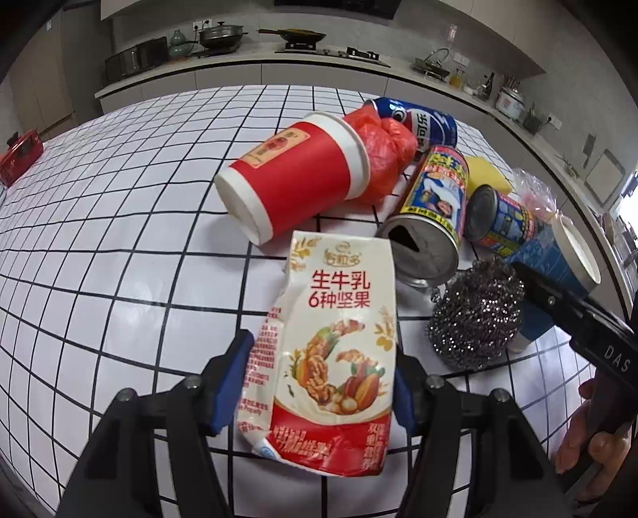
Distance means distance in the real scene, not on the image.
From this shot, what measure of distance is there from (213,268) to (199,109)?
32.0 cm

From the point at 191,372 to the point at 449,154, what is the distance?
24.6cm

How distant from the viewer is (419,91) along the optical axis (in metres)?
1.125

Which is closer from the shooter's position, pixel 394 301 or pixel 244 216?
pixel 394 301

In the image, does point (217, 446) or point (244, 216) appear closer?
point (217, 446)

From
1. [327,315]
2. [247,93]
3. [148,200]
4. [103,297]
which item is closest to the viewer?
[327,315]

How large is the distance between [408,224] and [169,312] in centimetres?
14.9

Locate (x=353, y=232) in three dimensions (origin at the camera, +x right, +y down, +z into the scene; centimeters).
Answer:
(3.2, -2.9, 17.4)

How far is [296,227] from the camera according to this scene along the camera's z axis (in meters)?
0.170

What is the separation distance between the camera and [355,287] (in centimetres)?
10.4

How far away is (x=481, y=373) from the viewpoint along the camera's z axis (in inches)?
4.85

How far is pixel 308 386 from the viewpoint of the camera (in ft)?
0.285

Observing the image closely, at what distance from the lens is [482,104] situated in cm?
111.8

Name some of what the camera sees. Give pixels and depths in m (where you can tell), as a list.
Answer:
- blue Pepsi can [419,119]: 0.203 m
- white gridded table [99,238]
- orange plastic bag [382,147]: 0.163 m
- steel wool scrubber [474,314]: 0.101 m
- red paper cup [295,179]: 0.132 m

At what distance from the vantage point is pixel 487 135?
48.03 inches

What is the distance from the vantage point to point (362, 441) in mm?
74

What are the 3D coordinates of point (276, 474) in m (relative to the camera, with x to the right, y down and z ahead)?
(-0.016, 0.101, 0.089)

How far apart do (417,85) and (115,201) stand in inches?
67.31
